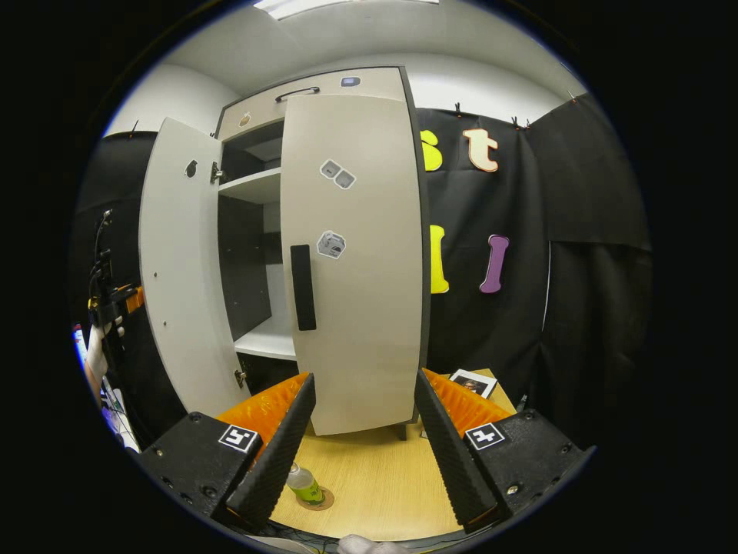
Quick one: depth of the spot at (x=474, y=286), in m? I'd estimate 0.964 meters.
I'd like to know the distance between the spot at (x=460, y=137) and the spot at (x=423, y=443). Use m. It comes to 1.364 meters.
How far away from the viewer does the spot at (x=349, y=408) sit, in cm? 35.8 centimeters or so.
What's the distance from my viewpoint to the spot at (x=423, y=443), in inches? About 17.6 inches from the camera.
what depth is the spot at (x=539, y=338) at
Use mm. Roughly 975 millimeters.
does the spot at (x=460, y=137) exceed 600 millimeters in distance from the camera yes
